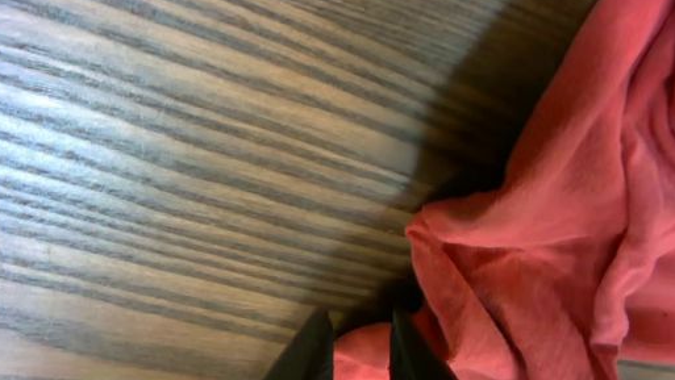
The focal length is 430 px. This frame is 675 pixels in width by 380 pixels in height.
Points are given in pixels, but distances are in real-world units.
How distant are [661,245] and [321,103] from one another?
0.403 ft

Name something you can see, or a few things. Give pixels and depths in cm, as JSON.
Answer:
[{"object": "red T-shirt", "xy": [628, 204], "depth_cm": 13.3}]

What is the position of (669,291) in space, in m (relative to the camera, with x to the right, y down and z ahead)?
(0.140, 0.043, 0.171)

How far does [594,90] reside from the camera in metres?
0.111

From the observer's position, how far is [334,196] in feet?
0.442

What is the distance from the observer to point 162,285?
0.145m

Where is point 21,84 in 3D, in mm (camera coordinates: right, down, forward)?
(-77, -26, 107)

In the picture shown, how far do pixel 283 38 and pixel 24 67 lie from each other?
0.062 metres

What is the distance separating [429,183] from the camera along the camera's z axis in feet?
0.446

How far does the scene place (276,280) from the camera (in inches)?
5.90

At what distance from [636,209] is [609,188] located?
1.3 centimetres

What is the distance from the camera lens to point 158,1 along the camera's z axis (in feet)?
0.329

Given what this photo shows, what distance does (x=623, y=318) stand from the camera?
15.2 cm

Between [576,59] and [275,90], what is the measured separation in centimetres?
8.3

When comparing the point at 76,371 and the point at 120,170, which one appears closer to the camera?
the point at 120,170

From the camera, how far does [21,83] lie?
10.7 centimetres

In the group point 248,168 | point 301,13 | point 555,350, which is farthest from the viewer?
point 555,350

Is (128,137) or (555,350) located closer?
(128,137)
